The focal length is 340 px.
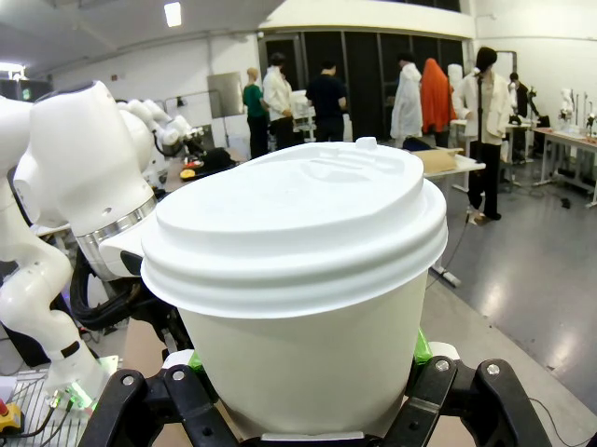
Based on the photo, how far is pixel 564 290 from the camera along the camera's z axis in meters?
1.98

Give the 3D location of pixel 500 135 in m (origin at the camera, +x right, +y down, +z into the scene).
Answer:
(1.900, -0.895, 2.727)

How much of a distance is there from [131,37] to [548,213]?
20.969 feet

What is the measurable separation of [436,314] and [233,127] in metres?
5.10

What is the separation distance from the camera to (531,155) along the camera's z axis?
543.2 centimetres

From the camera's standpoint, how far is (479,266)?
247.4 cm

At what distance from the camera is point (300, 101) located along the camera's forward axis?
4965 millimetres

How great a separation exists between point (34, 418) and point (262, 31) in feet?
21.43

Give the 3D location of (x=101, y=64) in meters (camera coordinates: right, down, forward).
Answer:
(-3.588, -3.009, 4.907)

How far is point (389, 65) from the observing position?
20.568ft

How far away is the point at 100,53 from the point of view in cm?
464.2

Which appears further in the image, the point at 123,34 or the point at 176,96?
the point at 176,96

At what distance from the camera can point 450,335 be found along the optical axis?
73.23 inches

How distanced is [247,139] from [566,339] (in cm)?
569.9

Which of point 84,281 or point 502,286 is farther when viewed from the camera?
point 502,286

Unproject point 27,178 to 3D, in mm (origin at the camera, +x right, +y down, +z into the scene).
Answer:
(-223, -43, 213)

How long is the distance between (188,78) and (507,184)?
557.0 cm

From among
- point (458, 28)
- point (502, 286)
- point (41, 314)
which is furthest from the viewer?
point (458, 28)

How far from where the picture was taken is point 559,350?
4.949 ft

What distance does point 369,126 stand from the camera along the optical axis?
6.62 metres

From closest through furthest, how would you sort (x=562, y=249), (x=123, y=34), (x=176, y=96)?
(x=562, y=249)
(x=123, y=34)
(x=176, y=96)

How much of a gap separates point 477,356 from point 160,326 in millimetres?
1886

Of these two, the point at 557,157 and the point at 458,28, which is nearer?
the point at 557,157
